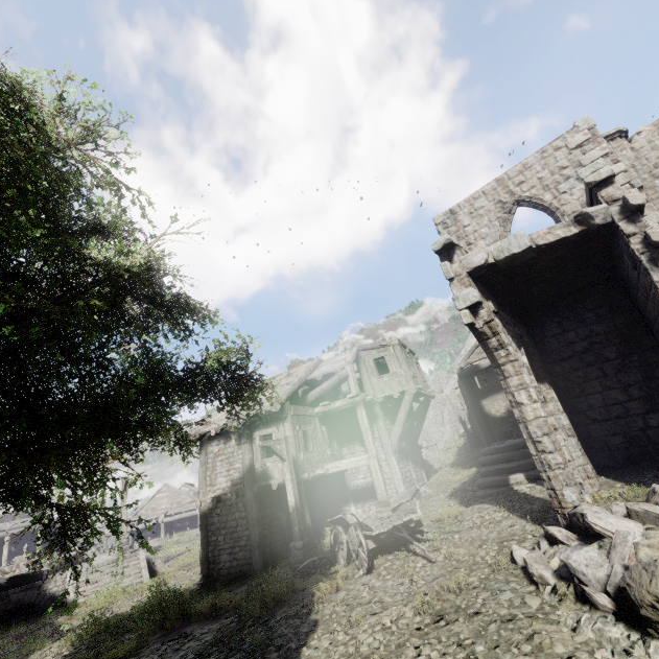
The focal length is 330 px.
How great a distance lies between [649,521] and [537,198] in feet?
35.9

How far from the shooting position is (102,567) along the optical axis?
65.8 ft

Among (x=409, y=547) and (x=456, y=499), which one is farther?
(x=456, y=499)

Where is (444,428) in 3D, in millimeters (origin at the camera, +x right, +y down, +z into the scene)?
(14256, 12435, 41630)

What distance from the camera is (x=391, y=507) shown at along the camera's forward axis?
34.5 feet

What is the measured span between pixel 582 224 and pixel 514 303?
3650mm

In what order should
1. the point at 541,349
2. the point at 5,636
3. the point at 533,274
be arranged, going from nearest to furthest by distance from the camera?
the point at 533,274 → the point at 541,349 → the point at 5,636

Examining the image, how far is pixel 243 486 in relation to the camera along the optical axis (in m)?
14.3

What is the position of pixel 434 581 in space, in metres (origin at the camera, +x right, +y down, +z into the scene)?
(2.17, 5.22, 6.89)

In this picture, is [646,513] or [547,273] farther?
[547,273]

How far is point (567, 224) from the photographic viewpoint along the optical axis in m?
7.37

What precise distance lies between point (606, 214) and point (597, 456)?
741 cm

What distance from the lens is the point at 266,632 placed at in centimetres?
690

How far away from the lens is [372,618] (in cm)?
627

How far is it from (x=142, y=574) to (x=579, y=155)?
3046 centimetres

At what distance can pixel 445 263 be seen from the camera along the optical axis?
7952mm

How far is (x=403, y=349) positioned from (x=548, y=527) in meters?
13.2

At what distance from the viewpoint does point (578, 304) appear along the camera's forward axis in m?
11.1

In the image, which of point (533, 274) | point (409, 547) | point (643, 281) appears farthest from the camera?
point (409, 547)

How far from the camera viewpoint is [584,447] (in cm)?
1010

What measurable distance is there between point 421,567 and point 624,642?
468 cm

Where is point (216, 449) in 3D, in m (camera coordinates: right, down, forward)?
(-5.29, 5.64, 15.56)
